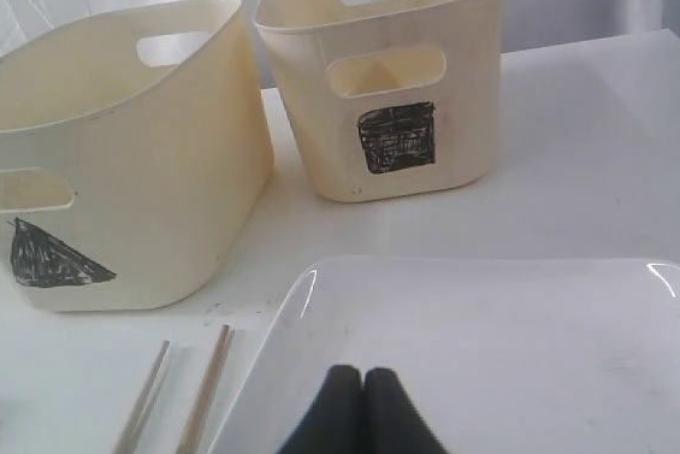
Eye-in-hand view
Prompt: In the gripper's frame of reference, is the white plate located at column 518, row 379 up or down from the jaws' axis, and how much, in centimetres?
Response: The gripper should go 9.9cm down.

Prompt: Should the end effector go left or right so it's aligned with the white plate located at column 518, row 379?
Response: Right, judging by the image.

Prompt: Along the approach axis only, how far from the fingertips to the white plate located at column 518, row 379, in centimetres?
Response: Roughly 16.2cm ahead of the tips.

